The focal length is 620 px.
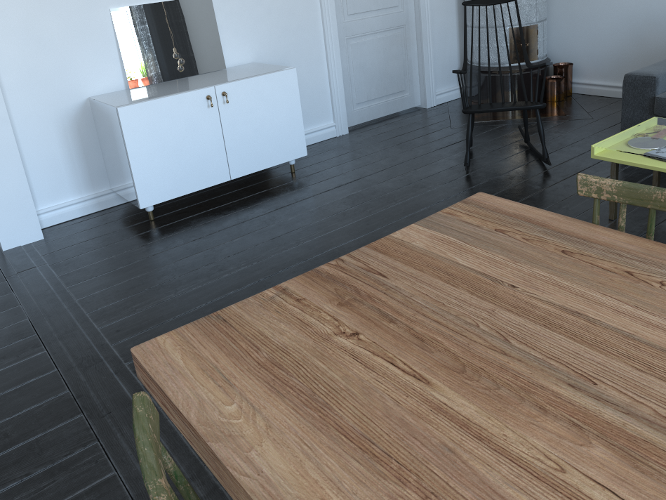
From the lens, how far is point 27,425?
87.0 inches

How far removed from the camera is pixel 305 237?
332 cm

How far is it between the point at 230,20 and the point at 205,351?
11.6 ft

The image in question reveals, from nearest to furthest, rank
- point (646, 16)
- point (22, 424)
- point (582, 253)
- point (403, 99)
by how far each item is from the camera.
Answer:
point (582, 253), point (22, 424), point (646, 16), point (403, 99)

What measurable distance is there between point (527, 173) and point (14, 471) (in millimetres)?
3049

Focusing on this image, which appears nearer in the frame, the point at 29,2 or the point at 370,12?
the point at 29,2

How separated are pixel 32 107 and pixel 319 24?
215cm

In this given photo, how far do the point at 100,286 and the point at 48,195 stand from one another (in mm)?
1111

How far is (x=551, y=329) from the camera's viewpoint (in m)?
1.13

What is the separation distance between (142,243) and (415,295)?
253 cm

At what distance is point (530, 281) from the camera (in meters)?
1.28

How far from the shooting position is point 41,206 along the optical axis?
151 inches

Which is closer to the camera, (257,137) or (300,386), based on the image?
(300,386)

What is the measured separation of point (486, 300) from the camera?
4.07 feet

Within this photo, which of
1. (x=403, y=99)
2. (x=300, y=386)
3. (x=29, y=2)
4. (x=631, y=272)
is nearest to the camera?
(x=300, y=386)

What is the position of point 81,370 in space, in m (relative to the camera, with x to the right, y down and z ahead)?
(-0.96, 0.45, 2.45)

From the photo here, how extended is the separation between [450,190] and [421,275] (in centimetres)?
241

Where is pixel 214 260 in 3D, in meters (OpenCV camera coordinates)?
(-0.60, 0.05, 3.19)

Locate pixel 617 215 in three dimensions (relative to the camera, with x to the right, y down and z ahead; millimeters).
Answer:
(1442, -173, 3122)

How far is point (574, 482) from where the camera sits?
84cm

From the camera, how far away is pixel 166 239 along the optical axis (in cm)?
350

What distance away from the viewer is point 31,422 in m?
2.22

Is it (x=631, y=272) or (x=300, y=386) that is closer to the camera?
(x=300, y=386)
